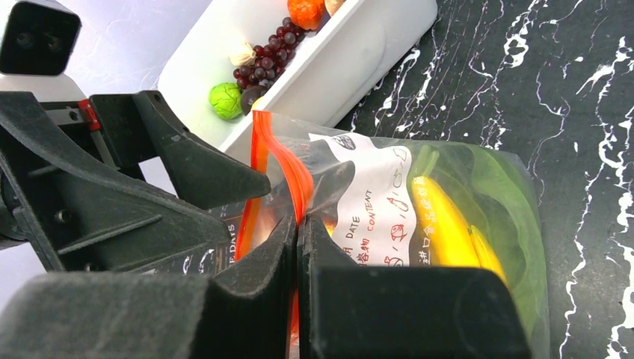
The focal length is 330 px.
nearer the camera, point (321, 247) or point (576, 161) = point (321, 247)
real distance point (358, 173) to point (15, 132) = 16 cm
point (358, 173) vs point (275, 337) depth delta = 10 cm
